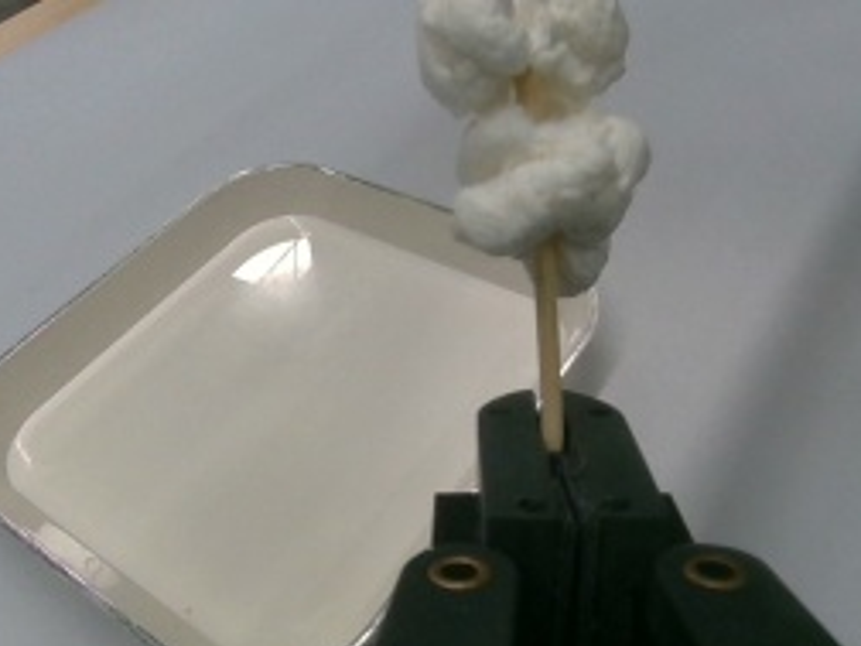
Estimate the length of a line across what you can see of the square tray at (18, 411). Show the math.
Physical size ≈ 15.1 cm
Edge pixels: (103, 600), (407, 195)
Size in the image = √((407 - 103)² + (600 - 195)²) = 506 px
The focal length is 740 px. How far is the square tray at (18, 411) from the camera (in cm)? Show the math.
Depth = focal length · physical size / size in the image = 740 · 15.1 / 506 = 22.1 cm
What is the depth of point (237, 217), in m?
0.267
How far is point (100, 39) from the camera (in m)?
0.388
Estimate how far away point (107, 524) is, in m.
0.203
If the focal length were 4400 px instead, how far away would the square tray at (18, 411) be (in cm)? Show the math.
Depth = focal length · physical size / size in the image = 4400 · 15.1 / 506 = 131.3 cm
